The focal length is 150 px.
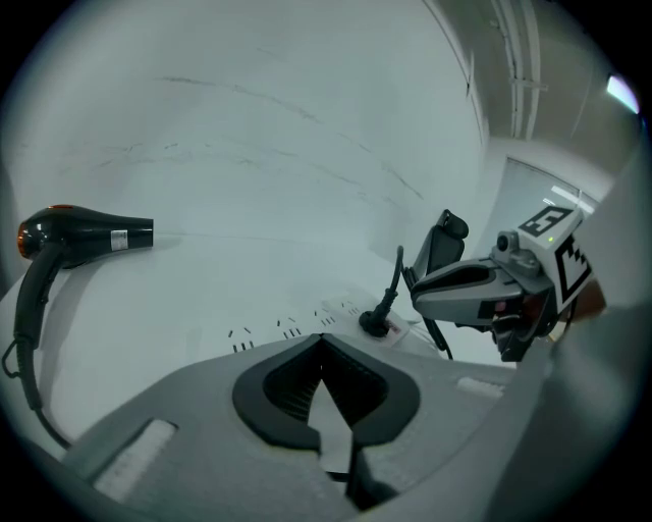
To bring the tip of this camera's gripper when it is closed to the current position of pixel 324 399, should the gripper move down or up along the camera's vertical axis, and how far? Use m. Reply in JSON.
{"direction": "down", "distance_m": 0.066}

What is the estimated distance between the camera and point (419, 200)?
685 mm

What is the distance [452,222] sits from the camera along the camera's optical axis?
0.97 metres

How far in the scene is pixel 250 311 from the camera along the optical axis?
16.1cm

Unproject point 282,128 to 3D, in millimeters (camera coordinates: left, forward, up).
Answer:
(89, 263, 276)

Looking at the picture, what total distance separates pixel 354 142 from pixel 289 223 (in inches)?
11.40

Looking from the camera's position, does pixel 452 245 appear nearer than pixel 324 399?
No

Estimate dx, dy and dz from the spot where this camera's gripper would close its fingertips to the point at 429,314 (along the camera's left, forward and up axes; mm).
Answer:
(-91, 15, 1)

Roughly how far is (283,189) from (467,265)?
0.37 meters

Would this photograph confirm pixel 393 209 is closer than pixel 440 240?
Yes

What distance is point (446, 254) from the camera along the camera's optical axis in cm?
100.1

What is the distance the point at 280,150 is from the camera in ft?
0.94

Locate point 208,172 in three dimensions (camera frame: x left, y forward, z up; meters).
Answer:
(0.226, 0.233, 0.168)

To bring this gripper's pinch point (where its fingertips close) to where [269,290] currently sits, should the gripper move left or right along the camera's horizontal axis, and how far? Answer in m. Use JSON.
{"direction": "left", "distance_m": 0.087}

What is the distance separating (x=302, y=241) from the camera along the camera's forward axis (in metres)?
0.44

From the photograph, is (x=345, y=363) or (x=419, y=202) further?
(x=419, y=202)

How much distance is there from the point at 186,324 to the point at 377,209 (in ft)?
1.97

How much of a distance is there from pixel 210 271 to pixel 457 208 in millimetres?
1779

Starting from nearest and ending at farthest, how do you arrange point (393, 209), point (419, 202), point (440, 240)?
point (393, 209)
point (419, 202)
point (440, 240)

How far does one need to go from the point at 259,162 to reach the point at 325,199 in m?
0.20

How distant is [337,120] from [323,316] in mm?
437

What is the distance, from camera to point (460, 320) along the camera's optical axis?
0.11m

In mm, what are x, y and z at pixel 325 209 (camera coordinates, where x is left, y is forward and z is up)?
(-1, 426, 142)

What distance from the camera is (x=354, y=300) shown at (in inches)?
7.94

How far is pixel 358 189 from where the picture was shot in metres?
0.45

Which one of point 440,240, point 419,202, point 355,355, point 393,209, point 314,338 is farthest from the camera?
point 440,240

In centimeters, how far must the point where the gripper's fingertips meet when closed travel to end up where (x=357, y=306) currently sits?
8.8
